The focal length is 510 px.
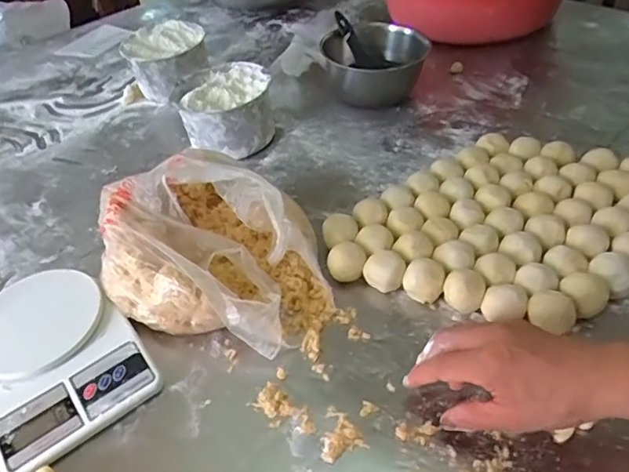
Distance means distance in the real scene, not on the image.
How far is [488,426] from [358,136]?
515mm

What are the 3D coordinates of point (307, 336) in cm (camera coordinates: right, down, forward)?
(-0.8, 10.4, 53.0)

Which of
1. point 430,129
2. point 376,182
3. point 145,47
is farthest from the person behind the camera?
point 145,47

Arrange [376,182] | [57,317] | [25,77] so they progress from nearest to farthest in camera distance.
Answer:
1. [57,317]
2. [376,182]
3. [25,77]

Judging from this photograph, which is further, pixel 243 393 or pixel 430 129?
pixel 430 129

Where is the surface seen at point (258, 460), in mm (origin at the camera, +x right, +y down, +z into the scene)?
(-49, 198, 452)

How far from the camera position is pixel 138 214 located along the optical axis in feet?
1.83

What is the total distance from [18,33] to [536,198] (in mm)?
2135

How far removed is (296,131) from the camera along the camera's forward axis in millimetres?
837

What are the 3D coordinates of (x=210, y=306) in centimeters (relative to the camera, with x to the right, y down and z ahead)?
(-10.3, 7.0, 50.8)

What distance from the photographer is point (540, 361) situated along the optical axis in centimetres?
37.7

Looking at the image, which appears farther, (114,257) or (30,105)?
(30,105)

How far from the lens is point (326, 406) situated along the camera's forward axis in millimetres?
481

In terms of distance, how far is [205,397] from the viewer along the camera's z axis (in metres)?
0.50

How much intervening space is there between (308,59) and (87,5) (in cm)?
167.7

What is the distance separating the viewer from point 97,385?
19.68 inches

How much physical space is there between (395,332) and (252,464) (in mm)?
188

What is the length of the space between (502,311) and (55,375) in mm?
445

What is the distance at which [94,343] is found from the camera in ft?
1.74

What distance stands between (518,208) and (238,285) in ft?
1.10

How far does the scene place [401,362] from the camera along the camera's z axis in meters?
0.51

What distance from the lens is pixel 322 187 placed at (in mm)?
709
